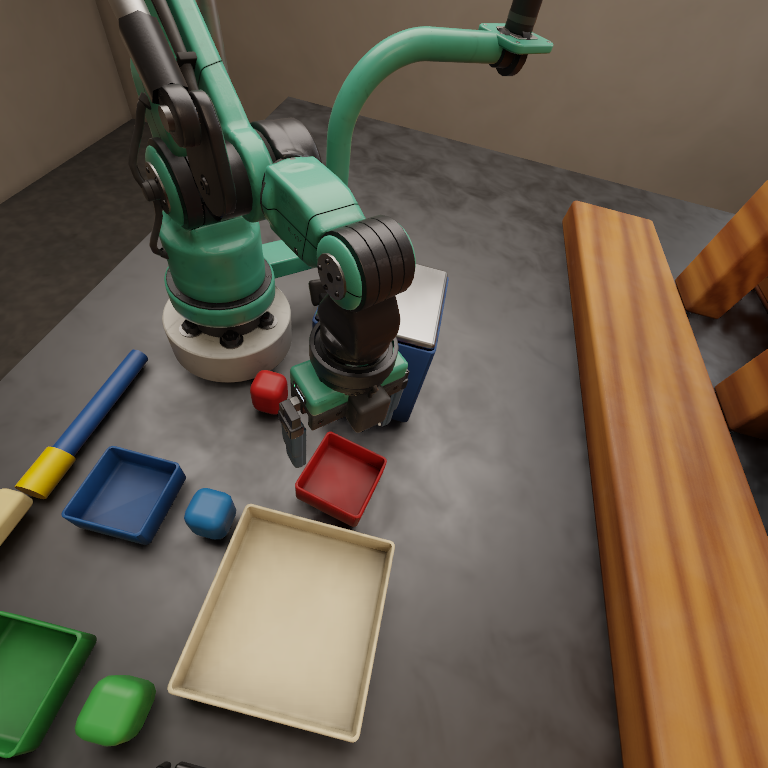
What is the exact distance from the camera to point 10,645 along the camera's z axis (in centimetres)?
30.6

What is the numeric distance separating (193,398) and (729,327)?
2.785 ft

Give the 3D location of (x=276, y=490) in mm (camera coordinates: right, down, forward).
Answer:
(-109, 108, 409)

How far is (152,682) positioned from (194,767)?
0.219 ft

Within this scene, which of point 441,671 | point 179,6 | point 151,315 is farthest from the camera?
point 151,315

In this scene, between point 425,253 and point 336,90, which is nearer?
point 425,253

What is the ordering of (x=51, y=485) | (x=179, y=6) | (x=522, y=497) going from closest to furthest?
1. (x=179, y=6)
2. (x=51, y=485)
3. (x=522, y=497)

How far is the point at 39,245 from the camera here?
62.38 inches

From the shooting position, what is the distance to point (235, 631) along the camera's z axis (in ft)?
1.091

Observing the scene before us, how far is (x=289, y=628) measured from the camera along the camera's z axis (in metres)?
0.340

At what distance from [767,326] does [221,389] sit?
0.904m

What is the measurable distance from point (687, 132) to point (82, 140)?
9.333ft

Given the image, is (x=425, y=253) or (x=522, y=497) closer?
(x=522, y=497)

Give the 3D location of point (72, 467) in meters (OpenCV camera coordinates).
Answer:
(-0.303, 0.081, 0.392)

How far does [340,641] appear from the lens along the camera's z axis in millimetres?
340

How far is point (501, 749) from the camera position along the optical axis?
317mm

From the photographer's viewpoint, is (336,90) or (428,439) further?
(336,90)

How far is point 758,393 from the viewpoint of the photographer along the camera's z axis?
51.9cm

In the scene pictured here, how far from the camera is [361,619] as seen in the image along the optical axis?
1.153ft

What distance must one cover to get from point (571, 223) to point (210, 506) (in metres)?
0.756

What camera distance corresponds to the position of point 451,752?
31.1 centimetres

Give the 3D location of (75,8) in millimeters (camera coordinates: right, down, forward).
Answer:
(-1367, -1664, 1785)

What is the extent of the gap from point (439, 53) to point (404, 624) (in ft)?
1.751
